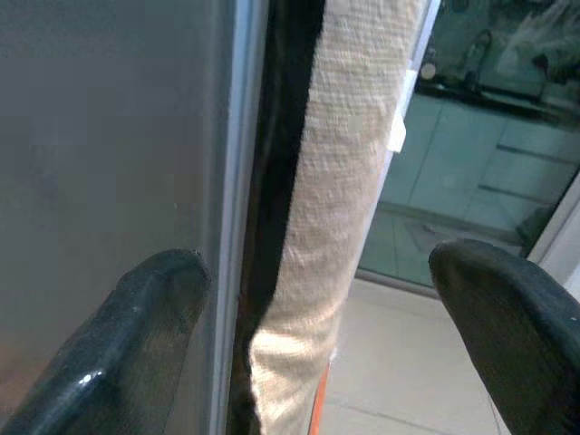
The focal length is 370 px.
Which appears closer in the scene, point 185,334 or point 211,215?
point 185,334

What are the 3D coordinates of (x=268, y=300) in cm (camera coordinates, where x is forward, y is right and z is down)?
(11.4, -0.8, 2.5)

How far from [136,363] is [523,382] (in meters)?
0.07

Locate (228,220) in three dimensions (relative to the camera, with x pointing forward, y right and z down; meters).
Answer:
(0.117, -0.021, 0.000)

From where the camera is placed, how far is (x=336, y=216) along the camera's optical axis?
11.1cm

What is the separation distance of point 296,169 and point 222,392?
0.12m

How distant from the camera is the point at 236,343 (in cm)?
13.1

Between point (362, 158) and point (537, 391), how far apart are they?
0.222 ft

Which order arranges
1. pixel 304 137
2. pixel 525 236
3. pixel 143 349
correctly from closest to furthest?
pixel 143 349, pixel 304 137, pixel 525 236

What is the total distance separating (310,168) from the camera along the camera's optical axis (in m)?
0.10

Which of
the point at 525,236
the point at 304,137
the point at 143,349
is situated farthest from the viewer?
the point at 525,236

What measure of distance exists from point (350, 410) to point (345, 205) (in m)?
0.93

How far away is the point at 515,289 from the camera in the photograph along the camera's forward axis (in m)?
0.07

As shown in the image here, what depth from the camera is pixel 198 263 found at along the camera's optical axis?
8.3 centimetres

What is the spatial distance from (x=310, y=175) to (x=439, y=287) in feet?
0.15

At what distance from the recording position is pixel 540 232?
1.10m

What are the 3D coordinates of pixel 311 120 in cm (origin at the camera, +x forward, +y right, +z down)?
(9.3, 0.4, -2.5)

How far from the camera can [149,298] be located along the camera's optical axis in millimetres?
68

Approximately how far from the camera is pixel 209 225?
0.396ft

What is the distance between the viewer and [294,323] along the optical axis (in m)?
0.12

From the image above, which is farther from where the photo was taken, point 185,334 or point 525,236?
point 525,236

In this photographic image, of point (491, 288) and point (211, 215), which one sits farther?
point (211, 215)

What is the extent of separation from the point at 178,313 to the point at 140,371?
0.61 inches
